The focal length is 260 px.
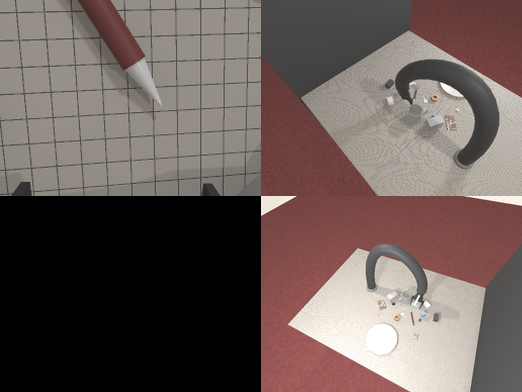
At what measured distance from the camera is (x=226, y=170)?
120mm

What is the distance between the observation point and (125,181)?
4.54 inches

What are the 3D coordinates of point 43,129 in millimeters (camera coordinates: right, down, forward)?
(-36, 13, 109)

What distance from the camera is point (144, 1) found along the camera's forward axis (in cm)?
10.8

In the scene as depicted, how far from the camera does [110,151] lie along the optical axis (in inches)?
4.45

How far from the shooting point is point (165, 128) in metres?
0.12

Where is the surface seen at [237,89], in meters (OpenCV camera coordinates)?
(0.048, -0.004, 0.117)

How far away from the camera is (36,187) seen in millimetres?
111

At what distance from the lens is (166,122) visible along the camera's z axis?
115 mm

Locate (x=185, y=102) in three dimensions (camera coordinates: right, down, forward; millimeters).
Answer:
(24, 2, 115)

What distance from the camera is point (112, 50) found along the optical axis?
0.10 meters

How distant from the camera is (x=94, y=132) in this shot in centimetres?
11.1
